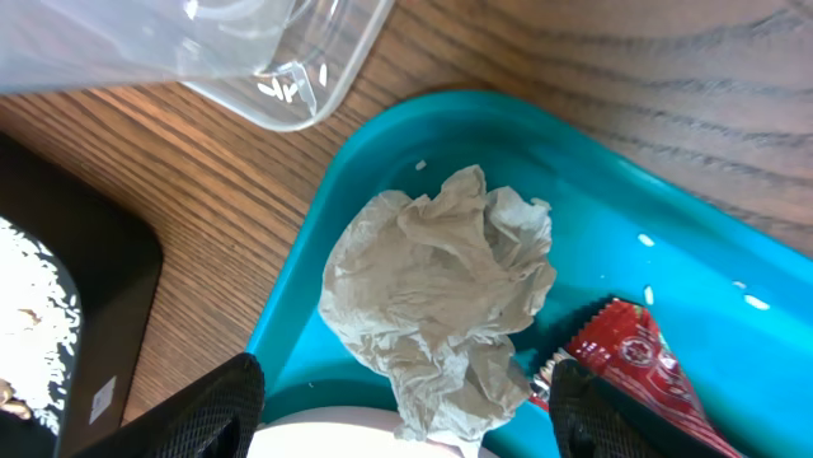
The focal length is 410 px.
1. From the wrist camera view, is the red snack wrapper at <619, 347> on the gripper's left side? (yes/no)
no
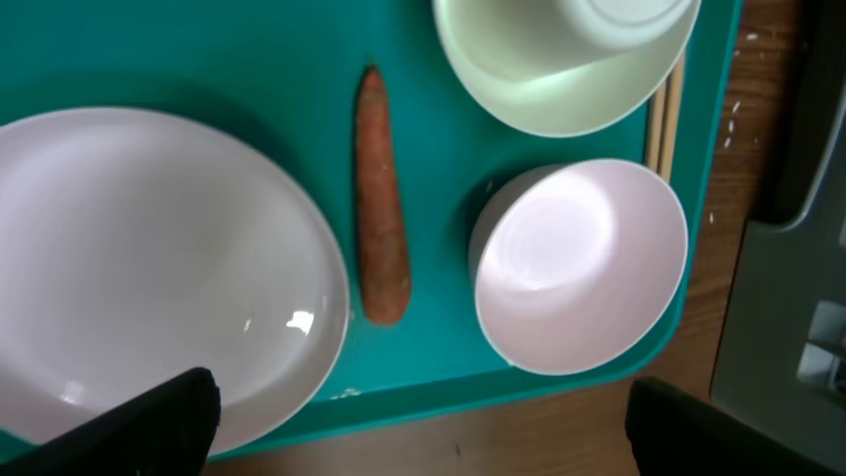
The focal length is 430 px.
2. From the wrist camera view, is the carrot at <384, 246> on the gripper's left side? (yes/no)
yes
